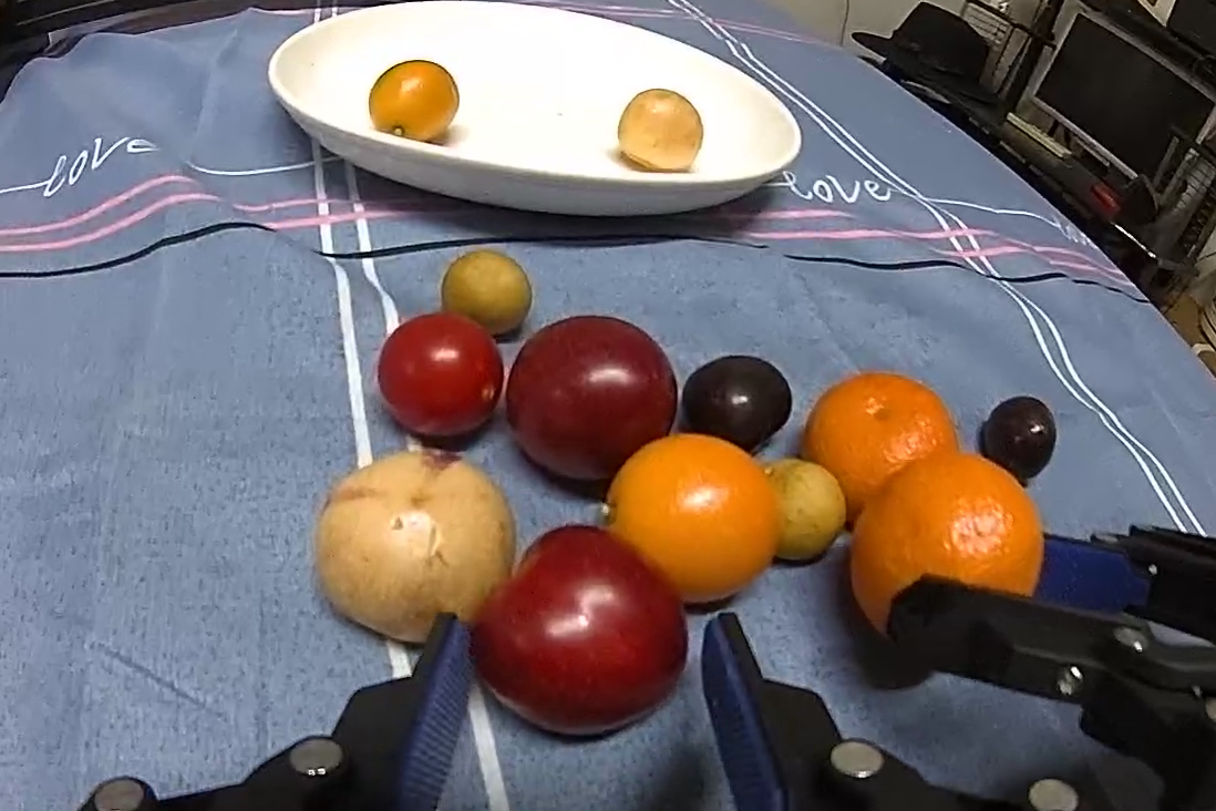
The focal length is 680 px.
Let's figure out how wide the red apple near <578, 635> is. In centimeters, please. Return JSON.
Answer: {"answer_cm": 3.6}
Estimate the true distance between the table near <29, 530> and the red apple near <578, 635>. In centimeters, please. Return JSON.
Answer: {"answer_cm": 13.7}
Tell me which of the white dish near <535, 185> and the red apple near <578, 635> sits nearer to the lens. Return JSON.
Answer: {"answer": "red apple"}
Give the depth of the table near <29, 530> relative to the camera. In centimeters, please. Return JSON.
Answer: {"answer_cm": 12.6}
